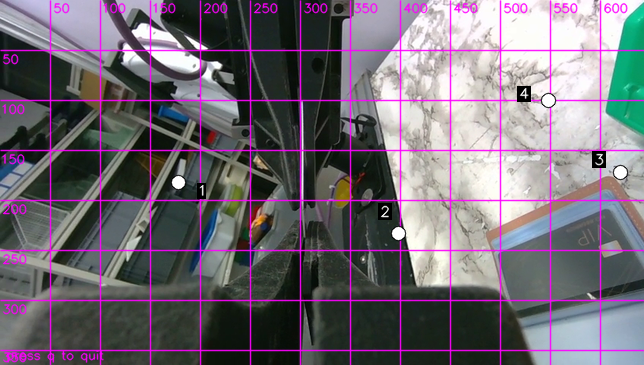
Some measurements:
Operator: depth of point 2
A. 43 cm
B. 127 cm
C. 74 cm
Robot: A
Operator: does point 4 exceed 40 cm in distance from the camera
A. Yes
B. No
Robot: B
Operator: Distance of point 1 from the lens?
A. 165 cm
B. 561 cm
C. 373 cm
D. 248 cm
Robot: D
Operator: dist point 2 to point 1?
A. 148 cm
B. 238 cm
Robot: B
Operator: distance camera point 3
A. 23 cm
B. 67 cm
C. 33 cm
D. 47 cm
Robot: A
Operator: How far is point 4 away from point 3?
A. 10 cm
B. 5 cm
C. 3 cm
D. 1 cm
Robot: A
